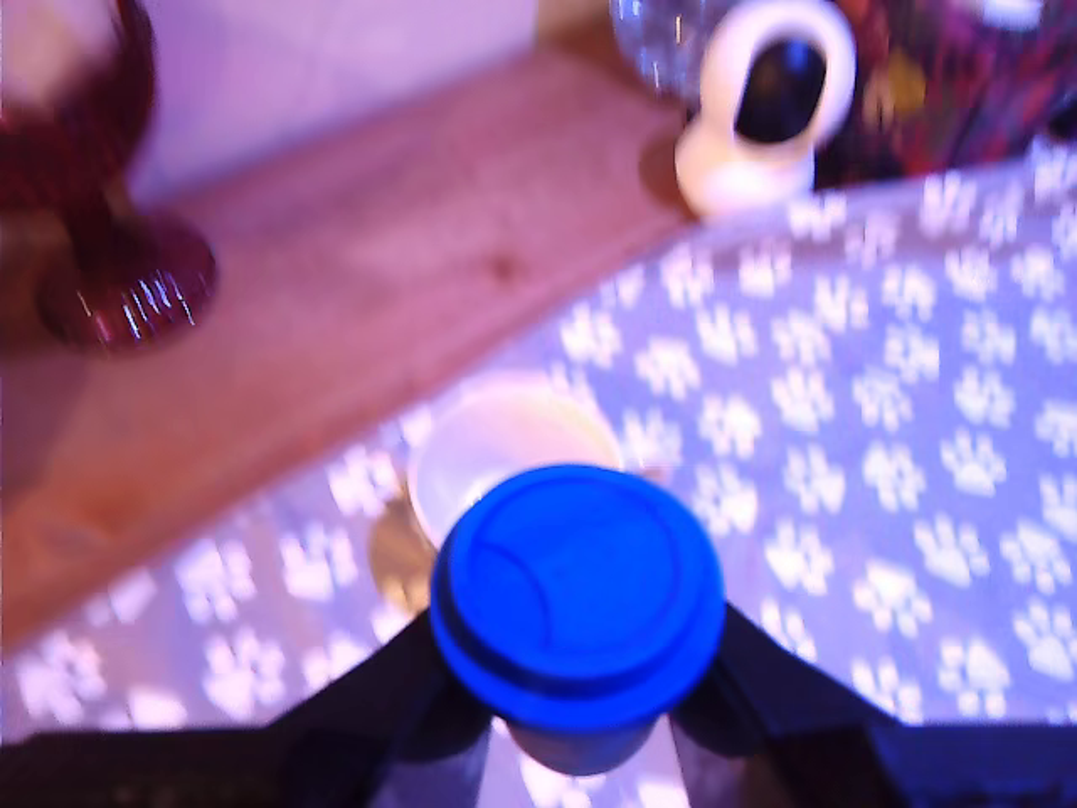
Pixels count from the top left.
the coffee cup seen at (x=578, y=593), width
(Unit: millimetres) No need to be exact. Digits only.
=> 32
Work out how far the coffee cup seen at (x=578, y=593) is from the camera's viewpoint. (Unit: millimetres) No need to be exact. Digits only.
=> 85
